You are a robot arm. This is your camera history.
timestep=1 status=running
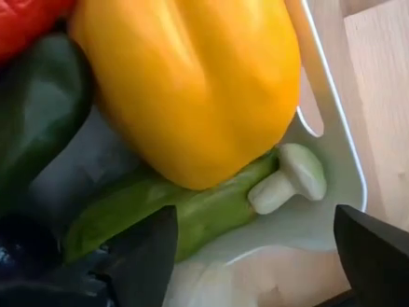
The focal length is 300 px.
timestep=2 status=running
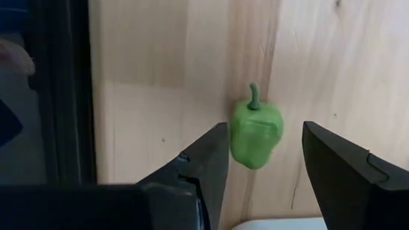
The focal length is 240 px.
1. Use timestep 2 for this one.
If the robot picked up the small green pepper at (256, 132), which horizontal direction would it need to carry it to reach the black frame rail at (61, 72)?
left
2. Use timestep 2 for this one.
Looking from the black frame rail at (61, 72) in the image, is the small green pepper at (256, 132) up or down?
down
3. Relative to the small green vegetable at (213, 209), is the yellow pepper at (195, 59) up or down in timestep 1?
up
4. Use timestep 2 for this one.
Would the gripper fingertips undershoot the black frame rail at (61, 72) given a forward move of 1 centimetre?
yes
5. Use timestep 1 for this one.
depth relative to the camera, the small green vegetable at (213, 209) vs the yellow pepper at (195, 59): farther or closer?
farther
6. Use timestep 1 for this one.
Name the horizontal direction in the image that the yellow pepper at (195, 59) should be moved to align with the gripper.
right
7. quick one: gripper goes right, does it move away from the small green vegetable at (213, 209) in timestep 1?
yes
